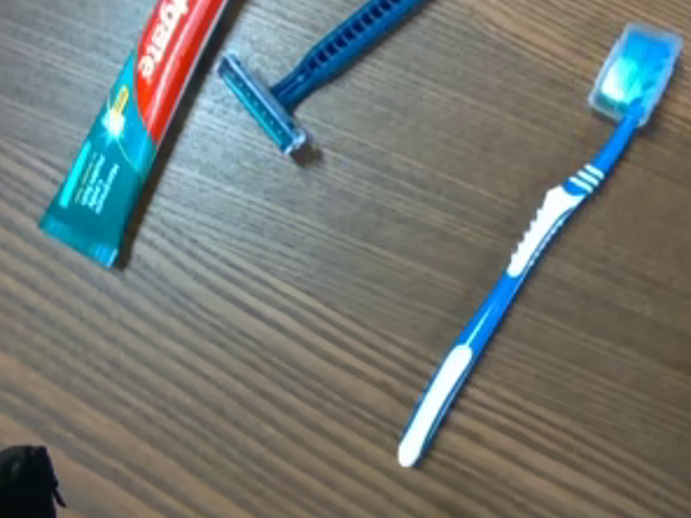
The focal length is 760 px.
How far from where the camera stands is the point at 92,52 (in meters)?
0.302

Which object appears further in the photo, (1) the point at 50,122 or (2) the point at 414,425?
(1) the point at 50,122

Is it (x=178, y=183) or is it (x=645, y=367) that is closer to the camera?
(x=645, y=367)

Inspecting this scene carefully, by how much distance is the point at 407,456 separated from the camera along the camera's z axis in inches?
11.00

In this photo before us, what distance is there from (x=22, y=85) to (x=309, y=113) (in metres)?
0.113

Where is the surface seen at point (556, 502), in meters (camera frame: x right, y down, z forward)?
(0.079, 0.090, 0.279)

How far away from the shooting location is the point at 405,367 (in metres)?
0.286

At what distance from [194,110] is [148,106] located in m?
0.019

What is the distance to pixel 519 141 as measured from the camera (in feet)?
0.928

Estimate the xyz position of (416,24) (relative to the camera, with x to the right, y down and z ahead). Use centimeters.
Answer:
(2.8, -9.1, 28.8)

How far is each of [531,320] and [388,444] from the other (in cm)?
7.0

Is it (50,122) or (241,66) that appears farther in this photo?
(50,122)

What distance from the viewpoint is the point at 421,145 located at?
0.287 m

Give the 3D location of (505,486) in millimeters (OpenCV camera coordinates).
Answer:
(60, 84, 281)

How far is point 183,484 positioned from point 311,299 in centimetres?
8.3

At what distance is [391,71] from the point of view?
0.947 feet

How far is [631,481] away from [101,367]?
0.666 feet

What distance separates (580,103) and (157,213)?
0.167m

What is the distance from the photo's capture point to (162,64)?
28.2cm

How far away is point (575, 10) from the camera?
0.281 m

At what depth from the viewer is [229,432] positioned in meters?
0.293
